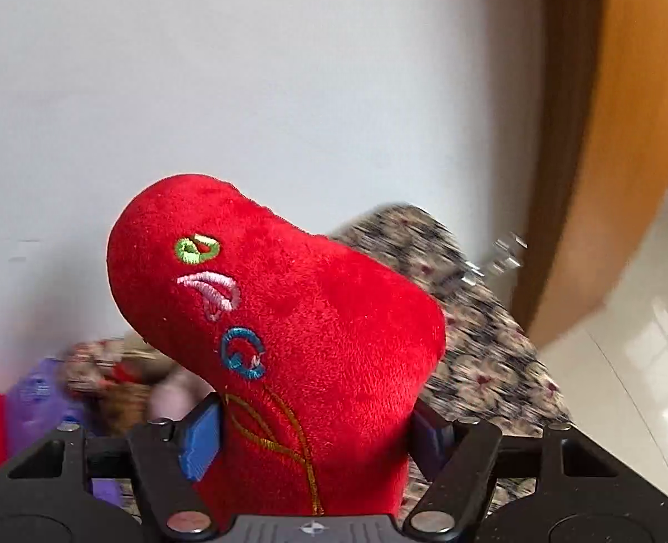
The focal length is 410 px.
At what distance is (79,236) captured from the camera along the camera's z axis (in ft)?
0.841

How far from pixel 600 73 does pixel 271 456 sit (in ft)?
1.131

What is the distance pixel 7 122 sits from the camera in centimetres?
17.3

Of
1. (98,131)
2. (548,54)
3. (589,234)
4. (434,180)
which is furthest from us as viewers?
(589,234)

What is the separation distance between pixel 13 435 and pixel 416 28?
1.593 ft

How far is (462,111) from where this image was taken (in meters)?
0.322

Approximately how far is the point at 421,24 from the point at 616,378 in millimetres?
915

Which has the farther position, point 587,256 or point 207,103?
point 587,256

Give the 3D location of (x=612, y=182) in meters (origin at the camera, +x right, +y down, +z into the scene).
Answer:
(0.323, -0.109, 0.392)

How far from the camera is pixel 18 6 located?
0.131 meters

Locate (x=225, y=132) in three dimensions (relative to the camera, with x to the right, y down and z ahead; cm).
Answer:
(-7.0, -9.2, 25.5)

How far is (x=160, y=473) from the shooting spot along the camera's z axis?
66 mm

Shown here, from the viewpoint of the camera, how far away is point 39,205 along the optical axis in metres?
0.222

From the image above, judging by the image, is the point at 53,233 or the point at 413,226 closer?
the point at 53,233

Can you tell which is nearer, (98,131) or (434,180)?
(98,131)

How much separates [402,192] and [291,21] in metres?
0.196

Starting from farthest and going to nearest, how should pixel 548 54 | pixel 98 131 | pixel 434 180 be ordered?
pixel 434 180, pixel 548 54, pixel 98 131

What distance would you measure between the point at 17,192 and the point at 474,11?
1.116 ft

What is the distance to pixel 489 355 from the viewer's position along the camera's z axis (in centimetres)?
27.6

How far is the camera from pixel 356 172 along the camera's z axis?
1.084ft

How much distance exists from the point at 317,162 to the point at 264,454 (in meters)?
0.240

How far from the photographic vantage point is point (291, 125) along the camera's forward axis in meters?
0.272

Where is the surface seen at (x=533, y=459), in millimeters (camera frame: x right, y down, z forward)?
(46, 42, 79)
